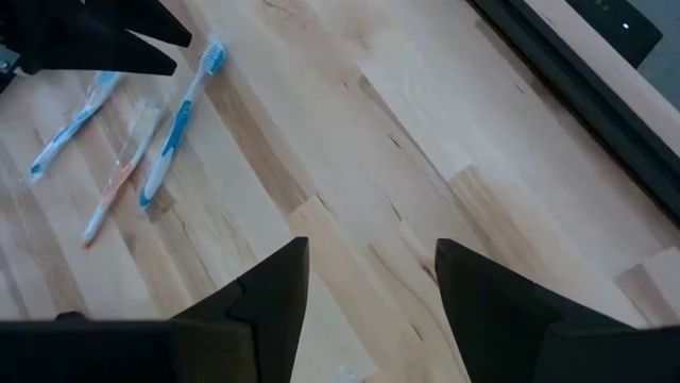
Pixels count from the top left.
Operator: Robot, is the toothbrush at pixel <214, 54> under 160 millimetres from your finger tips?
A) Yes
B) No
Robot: B
